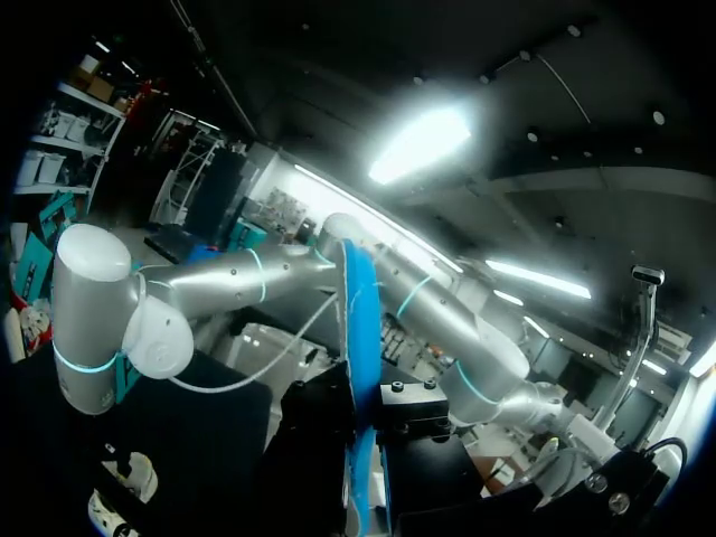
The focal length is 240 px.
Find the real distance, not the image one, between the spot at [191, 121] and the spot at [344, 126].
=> ~3.13 m.
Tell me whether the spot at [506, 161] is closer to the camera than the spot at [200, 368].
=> No.
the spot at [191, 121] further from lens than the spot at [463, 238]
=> No.
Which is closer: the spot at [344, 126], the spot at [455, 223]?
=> The spot at [344, 126].
